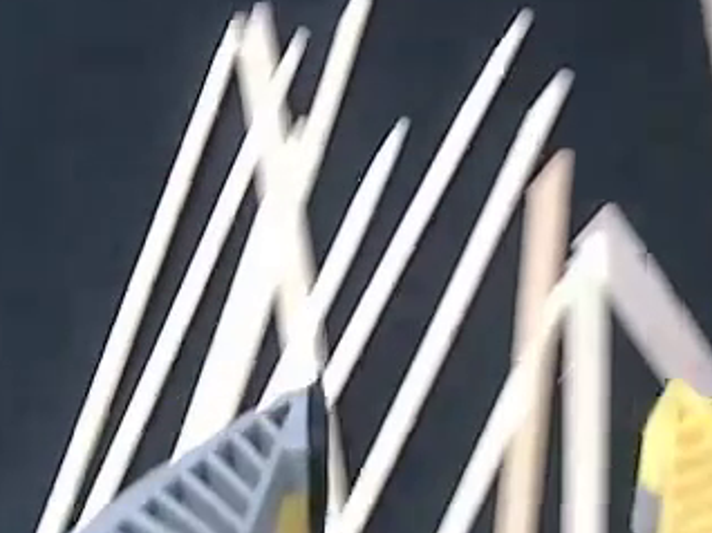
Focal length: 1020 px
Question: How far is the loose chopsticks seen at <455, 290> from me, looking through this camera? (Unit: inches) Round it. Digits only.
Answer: 11

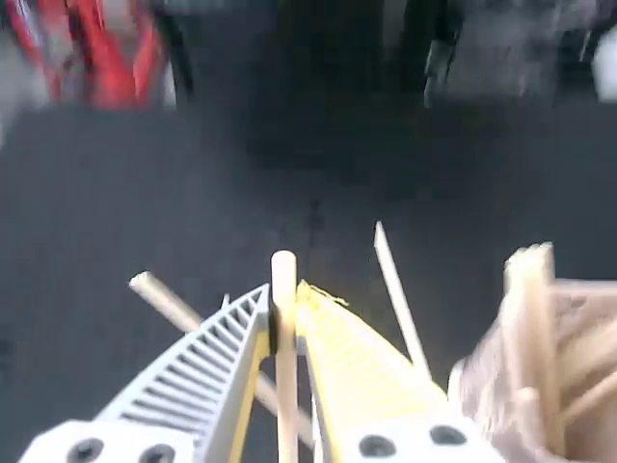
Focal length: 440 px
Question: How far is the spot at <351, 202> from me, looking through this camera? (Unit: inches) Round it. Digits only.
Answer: 17

